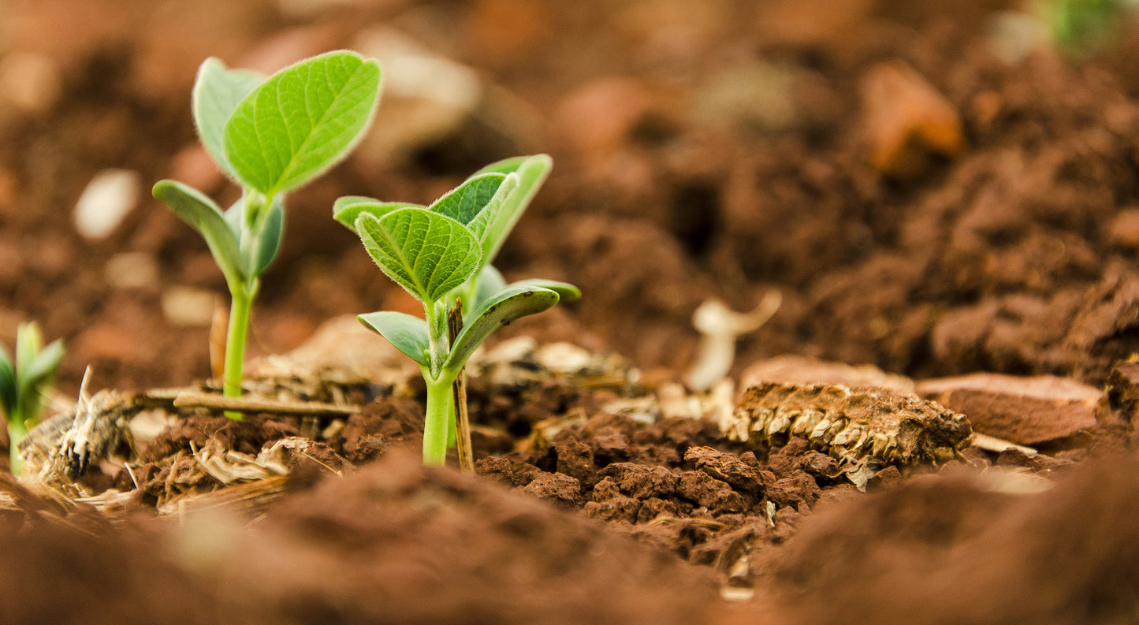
I'd like the distance from the camera to the twig at pixel x=258, y=404. Use millimetres. Roughly is fine. Answer in a sentence. -> The depth of the twig at pixel x=258, y=404 is 173 mm.
How broad is the green leaf at pixel x=302, y=120? Use millimetres. Roughly is fine. Answer in a sentence. -> The green leaf at pixel x=302, y=120 is approximately 20 mm in width.
Work out how long the green leaf at pixel x=302, y=120 is. Use millimetres. Roughly is fine. Answer in a sentence. -> Lengthwise, the green leaf at pixel x=302, y=120 comes in at around 34 mm.
hmm, the twig at pixel x=258, y=404 or the small sprout at pixel x=266, y=163, which one is actually larger
Answer in a sentence. -> For the twig at pixel x=258, y=404 versus the small sprout at pixel x=266, y=163, the larger object is the small sprout.
Depth estimate for the small sprout at pixel x=266, y=163, please. Use millimetres. Roughly is fine. Answer in a sentence. -> The z-distance from the camera to the small sprout at pixel x=266, y=163 is 167 mm.
